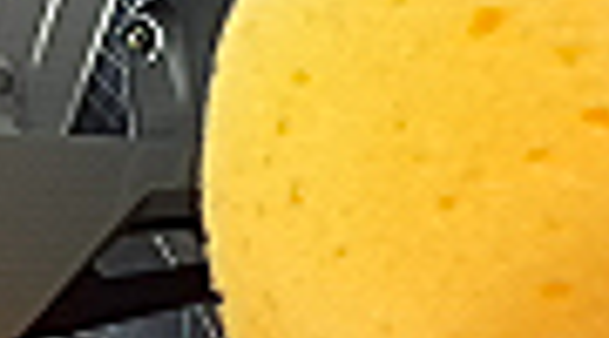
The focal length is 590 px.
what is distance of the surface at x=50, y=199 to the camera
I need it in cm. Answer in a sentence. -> Relative to the camera, the surface at x=50, y=199 sits at a depth of 23.5 centimeters.
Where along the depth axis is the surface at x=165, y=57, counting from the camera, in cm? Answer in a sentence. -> In camera coordinates, the surface at x=165, y=57 has a depth of 69.2 centimeters.
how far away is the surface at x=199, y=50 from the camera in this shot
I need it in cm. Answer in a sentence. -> The surface at x=199, y=50 sits 66.4 centimeters from the camera.
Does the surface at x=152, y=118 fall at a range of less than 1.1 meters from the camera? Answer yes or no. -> Yes
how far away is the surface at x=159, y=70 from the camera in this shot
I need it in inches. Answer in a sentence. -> The surface at x=159, y=70 appears at a camera distance of 27.5 inches.
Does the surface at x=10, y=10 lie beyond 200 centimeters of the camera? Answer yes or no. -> No
